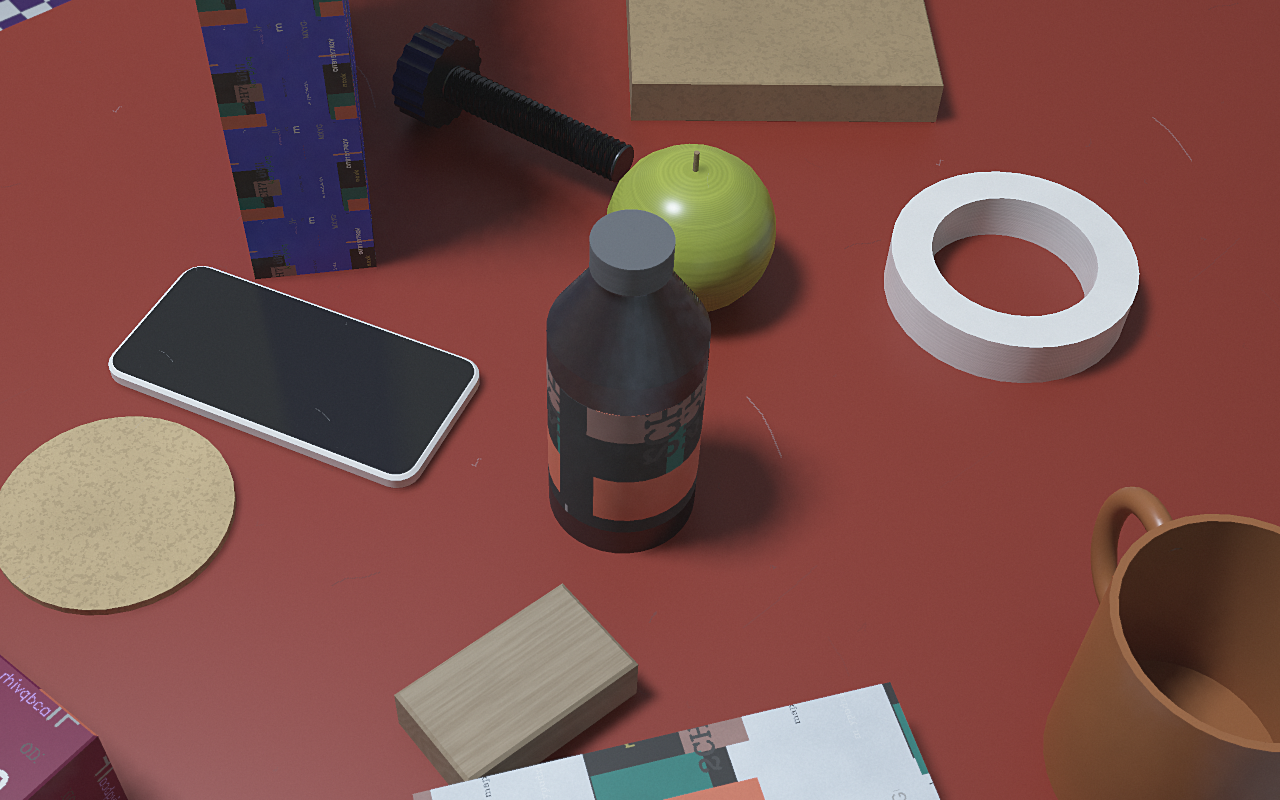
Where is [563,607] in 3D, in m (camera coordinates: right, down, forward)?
(-0.029, 0.079, 0.613)

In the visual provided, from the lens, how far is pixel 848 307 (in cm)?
75.0

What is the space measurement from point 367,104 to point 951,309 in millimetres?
320

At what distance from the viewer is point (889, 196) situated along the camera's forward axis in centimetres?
79.9

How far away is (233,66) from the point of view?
2.149 ft

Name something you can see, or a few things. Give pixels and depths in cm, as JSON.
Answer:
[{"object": "coaster", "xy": [114, 515], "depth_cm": 65.7}, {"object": "mug", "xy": [1187, 649], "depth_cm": 62.0}]

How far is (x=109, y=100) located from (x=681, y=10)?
0.30 metres

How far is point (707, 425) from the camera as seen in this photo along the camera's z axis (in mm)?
703

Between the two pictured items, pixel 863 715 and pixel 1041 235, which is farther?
pixel 1041 235

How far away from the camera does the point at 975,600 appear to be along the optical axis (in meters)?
0.65

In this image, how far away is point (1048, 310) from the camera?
0.75 m

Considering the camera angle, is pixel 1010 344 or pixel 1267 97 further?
pixel 1267 97

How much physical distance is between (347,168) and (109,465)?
16.2 cm

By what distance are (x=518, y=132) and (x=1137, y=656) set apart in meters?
0.38

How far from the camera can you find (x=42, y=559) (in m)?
0.64

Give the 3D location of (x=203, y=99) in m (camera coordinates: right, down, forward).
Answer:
(-0.223, -0.154, 0.828)

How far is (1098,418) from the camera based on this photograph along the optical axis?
0.71 meters

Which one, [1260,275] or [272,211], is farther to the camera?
[1260,275]
